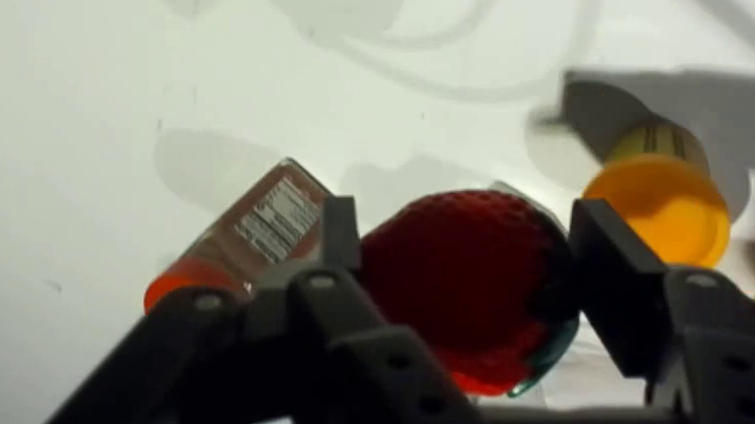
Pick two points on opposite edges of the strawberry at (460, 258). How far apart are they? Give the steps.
Actual size ~ 4.4 cm
Edge pixels: (406, 205), (560, 356)
Size in pixels = sqrt((560 - 406)**2 + (356 - 205)**2) = 216 px
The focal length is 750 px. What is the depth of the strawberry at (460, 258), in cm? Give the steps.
Distance = focal length * actual size / size in pixels = 750 * 4.4 / 216 = 15.3 cm
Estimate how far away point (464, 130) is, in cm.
34.4
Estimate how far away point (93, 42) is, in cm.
41.4
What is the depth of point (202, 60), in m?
0.388
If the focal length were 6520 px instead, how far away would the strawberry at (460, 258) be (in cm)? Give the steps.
Distance = focal length * actual size / size in pixels = 6520 * 4.4 / 216 = 132.8 cm
